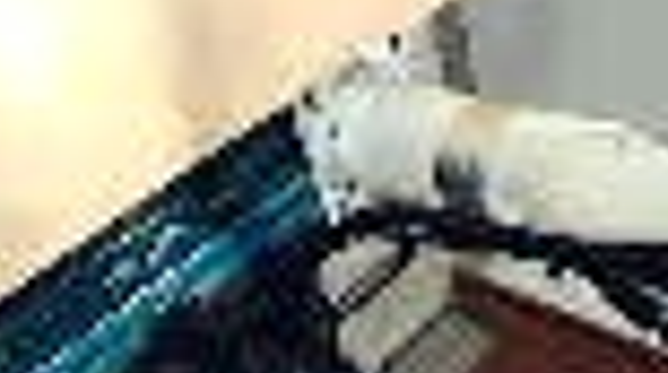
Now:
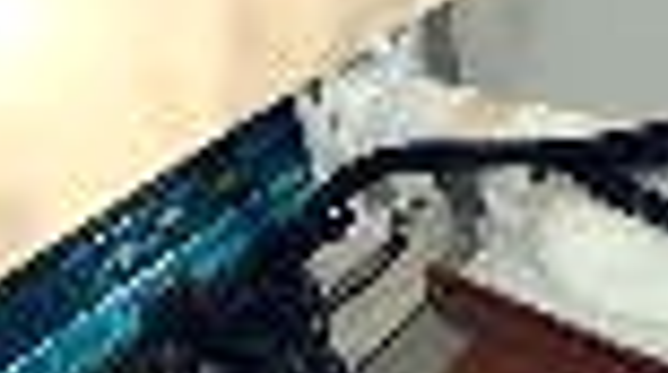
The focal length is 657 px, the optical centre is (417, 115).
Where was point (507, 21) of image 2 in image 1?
[510, 20]
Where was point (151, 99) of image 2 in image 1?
[150, 120]
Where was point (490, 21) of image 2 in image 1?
[492, 19]
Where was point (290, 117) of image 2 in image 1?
[291, 127]
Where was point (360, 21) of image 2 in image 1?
[357, 28]
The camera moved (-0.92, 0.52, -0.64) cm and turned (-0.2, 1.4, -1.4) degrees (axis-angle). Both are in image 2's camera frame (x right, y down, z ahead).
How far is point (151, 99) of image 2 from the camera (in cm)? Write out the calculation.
Same point in image 1: (150, 120)
Lens distortion: too large to triangulate
Depth by eye ≈ 38.0 cm
